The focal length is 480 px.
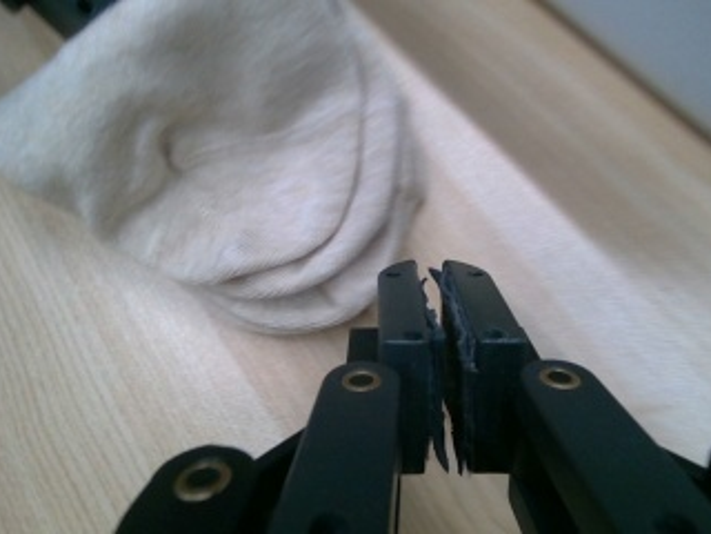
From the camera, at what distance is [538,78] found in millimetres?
143

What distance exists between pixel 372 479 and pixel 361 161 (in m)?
0.084

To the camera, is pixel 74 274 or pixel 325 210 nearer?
pixel 325 210

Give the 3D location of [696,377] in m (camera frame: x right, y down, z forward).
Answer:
(0.083, 0.027, 0.111)

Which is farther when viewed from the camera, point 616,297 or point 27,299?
point 27,299

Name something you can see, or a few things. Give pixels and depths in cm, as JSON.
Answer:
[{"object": "cloth", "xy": [227, 165], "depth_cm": 11.7}]

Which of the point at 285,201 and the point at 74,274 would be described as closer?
the point at 285,201

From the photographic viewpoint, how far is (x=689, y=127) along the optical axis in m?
0.131

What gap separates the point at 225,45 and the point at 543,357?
4.11 inches

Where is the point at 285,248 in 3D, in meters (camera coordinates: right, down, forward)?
(-0.016, -0.004, 0.112)

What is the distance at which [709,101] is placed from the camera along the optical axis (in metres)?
0.121

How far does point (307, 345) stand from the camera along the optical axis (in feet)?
0.416

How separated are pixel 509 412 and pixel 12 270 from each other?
146mm

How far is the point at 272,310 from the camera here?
12.6 cm

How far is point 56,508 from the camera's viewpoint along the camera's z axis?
12.3 centimetres

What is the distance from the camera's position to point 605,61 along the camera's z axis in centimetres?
14.1

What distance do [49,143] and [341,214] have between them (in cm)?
6.4

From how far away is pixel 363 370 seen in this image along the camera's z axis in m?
0.063
